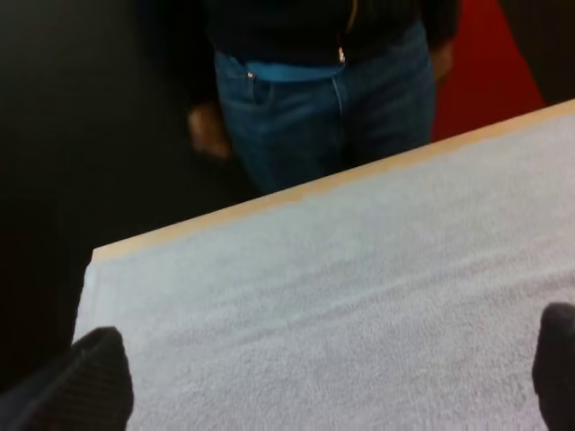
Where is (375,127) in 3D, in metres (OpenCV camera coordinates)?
(0.124, -0.156, 0.879)

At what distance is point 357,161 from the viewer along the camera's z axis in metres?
0.920

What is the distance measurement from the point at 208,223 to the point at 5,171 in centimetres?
48.5

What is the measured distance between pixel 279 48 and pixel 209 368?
473 millimetres

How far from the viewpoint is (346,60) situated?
811mm

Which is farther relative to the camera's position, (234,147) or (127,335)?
(234,147)

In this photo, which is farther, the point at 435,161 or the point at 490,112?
the point at 490,112

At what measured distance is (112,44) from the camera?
0.975 m

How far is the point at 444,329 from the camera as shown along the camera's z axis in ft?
1.773

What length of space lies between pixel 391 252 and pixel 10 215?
80.5cm

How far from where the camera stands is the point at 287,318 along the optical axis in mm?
609

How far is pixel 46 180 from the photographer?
106.8 cm

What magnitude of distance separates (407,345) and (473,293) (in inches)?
3.79

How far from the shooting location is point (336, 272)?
2.144ft

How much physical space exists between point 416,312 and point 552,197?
9.81 inches

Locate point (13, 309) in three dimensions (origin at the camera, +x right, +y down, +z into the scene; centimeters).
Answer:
(-61.3, 18.1, 118.6)

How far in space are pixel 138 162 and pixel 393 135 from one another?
51.3cm

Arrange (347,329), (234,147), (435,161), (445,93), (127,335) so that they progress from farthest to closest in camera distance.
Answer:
(445,93) > (234,147) > (435,161) > (127,335) > (347,329)

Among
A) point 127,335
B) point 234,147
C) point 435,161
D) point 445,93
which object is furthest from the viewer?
point 445,93

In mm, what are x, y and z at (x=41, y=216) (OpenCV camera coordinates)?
(-514, -17, 1102)

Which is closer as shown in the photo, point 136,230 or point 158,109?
point 158,109

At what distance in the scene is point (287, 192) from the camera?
0.836m

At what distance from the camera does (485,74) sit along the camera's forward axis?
109.8cm
